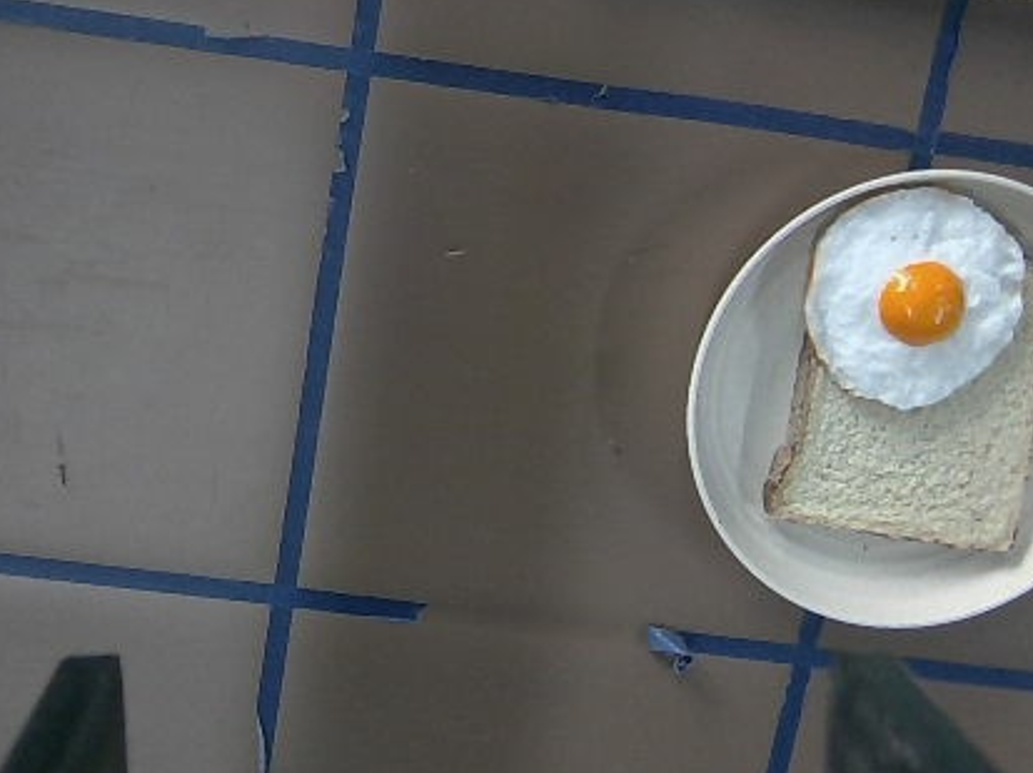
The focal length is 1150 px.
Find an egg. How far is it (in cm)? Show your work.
Pixel: (914, 288)
Edge pixels: (915, 188), (915, 407)
Size in pixels = 407 - 188 = 219 px
Physical size ~ 9.2 cm
Distance = focal length * physical size / size in pixels = 1150 * 9.2 / 219 = 48.3 cm
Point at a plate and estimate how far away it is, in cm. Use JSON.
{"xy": [854, 577], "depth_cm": 51.0}
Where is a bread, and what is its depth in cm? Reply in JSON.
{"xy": [931, 475], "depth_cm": 49.6}
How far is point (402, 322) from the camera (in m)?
0.50
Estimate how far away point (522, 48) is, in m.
0.48
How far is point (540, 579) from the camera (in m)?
0.52
